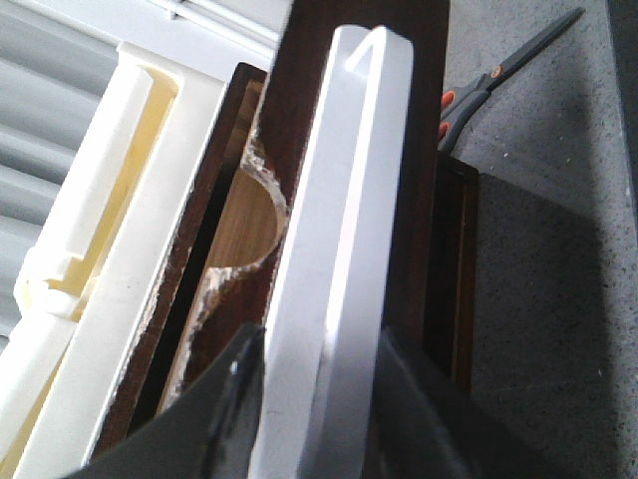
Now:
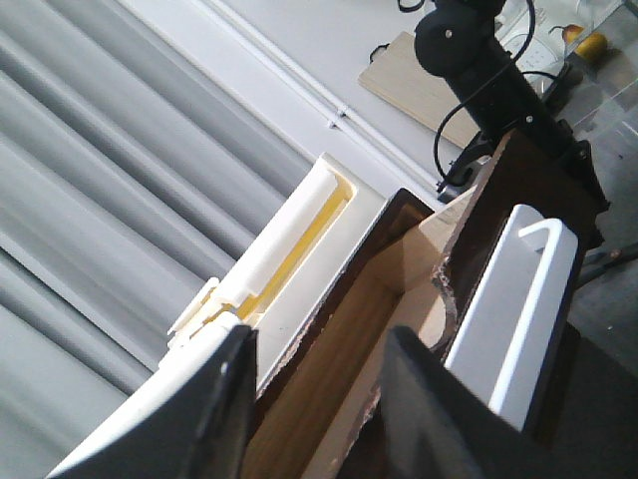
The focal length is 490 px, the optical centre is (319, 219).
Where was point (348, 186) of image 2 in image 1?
[169, 79]
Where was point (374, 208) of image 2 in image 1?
[211, 97]
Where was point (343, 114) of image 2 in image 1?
[182, 0]
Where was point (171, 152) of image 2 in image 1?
out of view
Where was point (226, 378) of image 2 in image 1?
on the gripper
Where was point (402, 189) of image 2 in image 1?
[240, 64]
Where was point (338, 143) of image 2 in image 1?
[186, 34]
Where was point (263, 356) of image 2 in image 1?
[116, 328]
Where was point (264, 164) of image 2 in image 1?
hidden
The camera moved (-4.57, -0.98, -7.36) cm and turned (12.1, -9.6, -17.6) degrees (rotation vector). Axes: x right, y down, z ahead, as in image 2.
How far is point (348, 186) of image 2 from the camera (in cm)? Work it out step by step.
Match in image 1: (169, 79)
Lens distortion: small
With the camera's turn undone = (169, 79) rotated by (-12.1, 9.6, 17.6) degrees = (289, 164)
Shift in x = 289 - 348 = -59 px
Pixels from centre = 289 - 319 = -30 px
Depth = (focal length * move right - pixels from centre * move ahead) / shift = (490 * (-4.57) - (-30) * (-7.36)) / (-59) = (-2239.3 - 220.8) / (-59) = -2460.1 / (-59) = 41.7 cm
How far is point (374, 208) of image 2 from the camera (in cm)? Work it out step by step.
Match in image 1: (211, 97)
Lens distortion: small
With the camera's turn undone = (211, 97) rotated by (-12.1, 9.6, 17.6) degrees = (320, 190)
Shift in x = 320 - 374 = -54 px
Pixels from centre = 320 - 319 = 1 px
Depth = (focal length * move right - pixels from centre * move ahead) / shift = (490 * (-4.57) - 1 * (-7.36)) / (-54) = (-2239.3 - (-7.36)) / (-54) = -2231.94 / (-54) = 41.3 cm
